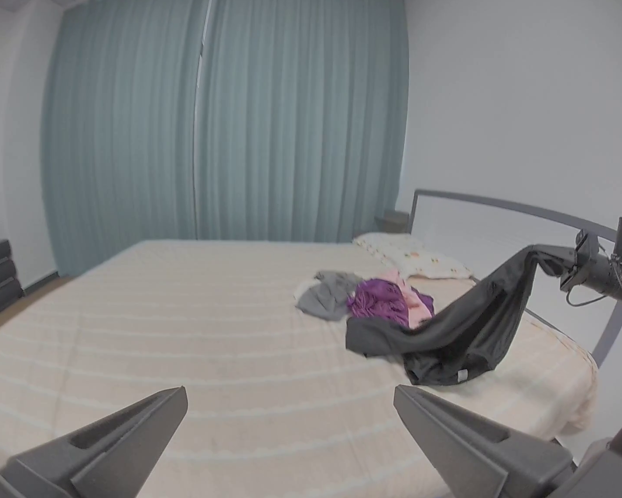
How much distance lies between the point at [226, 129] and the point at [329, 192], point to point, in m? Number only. 0.94
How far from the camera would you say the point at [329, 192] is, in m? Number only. 1.85
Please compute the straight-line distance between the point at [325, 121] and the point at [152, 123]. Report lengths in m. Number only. 1.35
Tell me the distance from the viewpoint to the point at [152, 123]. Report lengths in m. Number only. 1.42
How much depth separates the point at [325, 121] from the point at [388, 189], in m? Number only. 0.27
